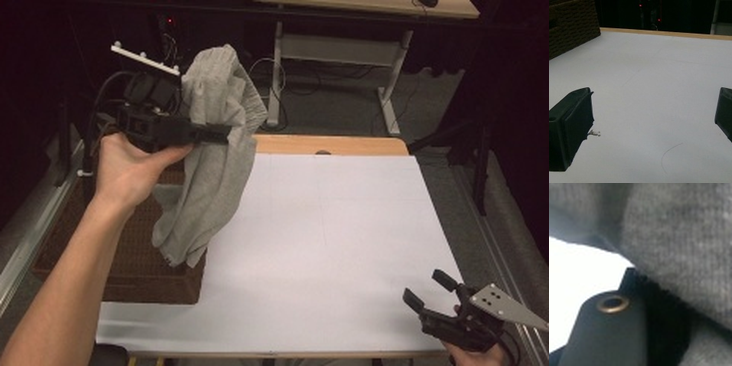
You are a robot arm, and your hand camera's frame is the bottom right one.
- What is the depth value of pixel (720, 287)?
A. 10 cm
B. 7 cm
- B
- What is the depth value of pixel (703, 342)?
A. 2 cm
B. 4 cm
C. 8 cm
- C
- What is the depth value of pixel (715, 334)?
A. 14 cm
B. 26 cm
C. 8 cm
- C
- What is the depth value of pixel (710, 192)?
A. 6 cm
B. 29 cm
C. 14 cm
D. 62 cm
- A
- What is the depth value of pixel (598, 272)?
A. 86 cm
B. 47 cm
- B
- What is the depth value of pixel (684, 233)?
A. 3 cm
B. 7 cm
- B
- Tell me the distance from the viewpoint to pixel (708, 354).
A. 13 cm
B. 8 cm
- B
